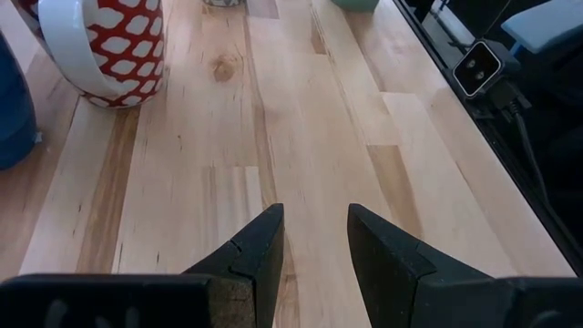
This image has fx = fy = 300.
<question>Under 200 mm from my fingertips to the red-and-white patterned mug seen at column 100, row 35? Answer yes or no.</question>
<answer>Yes</answer>
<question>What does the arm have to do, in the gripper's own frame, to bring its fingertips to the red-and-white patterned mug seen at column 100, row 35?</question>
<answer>Left 121 mm; up 69 mm; forward 86 mm</answer>
